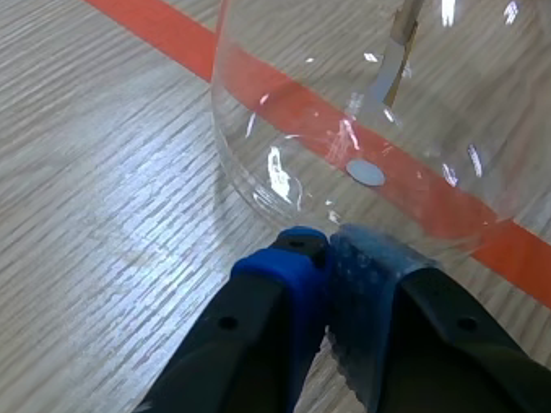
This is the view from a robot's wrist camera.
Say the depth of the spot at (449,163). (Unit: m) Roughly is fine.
~0.20 m
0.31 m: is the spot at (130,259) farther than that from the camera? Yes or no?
no
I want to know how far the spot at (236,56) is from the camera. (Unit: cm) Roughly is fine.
~22 cm
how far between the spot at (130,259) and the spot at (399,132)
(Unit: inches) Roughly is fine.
~4 in
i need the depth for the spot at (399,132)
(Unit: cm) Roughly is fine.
~20 cm
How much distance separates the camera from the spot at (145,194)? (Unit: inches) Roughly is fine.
~7 in
